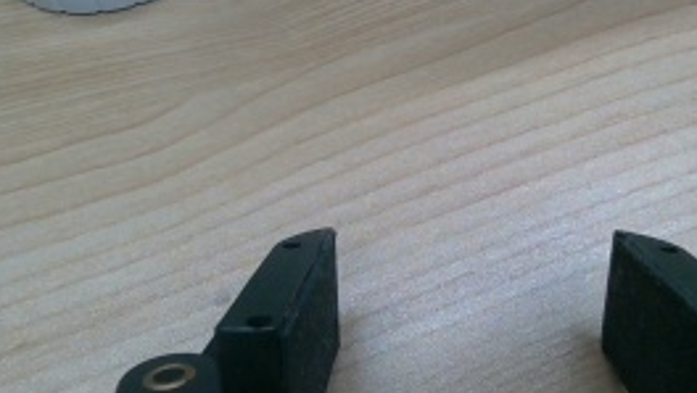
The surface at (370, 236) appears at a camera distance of 12.0 centimeters.
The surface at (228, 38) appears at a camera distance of 16.0 centimeters.
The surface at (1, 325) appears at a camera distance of 11.6 centimeters.
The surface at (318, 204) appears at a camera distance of 12.6 centimeters.
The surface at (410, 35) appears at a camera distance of 15.5 centimeters.
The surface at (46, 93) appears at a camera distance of 15.3 centimeters.
